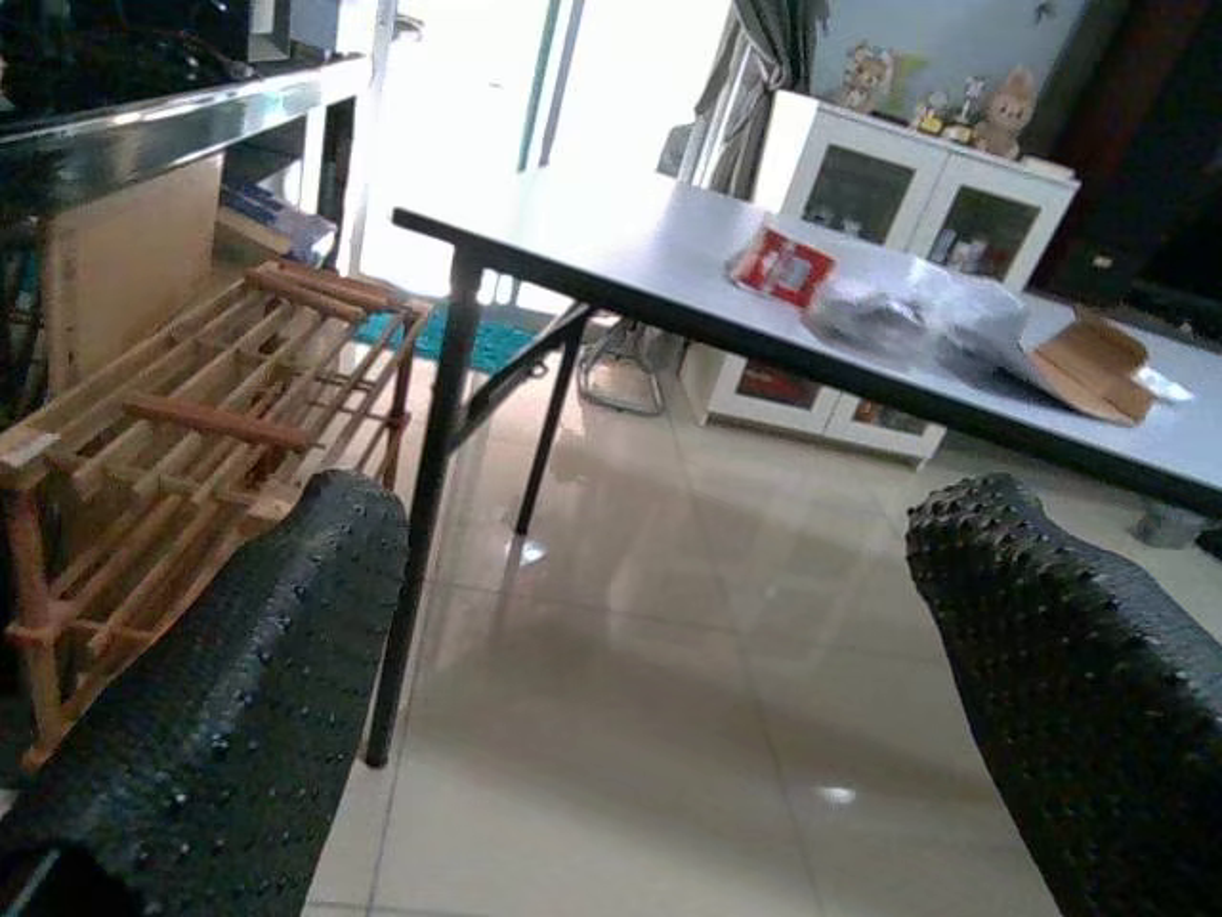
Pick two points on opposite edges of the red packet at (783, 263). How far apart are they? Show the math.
True span ~ 4.8 cm
Edges: (768, 294), (795, 241)
Span in the image = sqrt((795 - 768)**2 + (294 - 241)**2) = 59 px
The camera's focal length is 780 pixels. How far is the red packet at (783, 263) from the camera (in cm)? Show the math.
Depth = focal length * true span / span in the image = 780 * 4.8 / 59 = 63.5 cm
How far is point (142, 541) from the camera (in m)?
0.74
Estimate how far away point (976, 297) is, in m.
0.63
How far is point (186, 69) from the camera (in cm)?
89.9
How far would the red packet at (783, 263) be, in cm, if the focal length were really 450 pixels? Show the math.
Depth = focal length * true span / span in the image = 450 * 4.8 / 59 = 36.6 cm
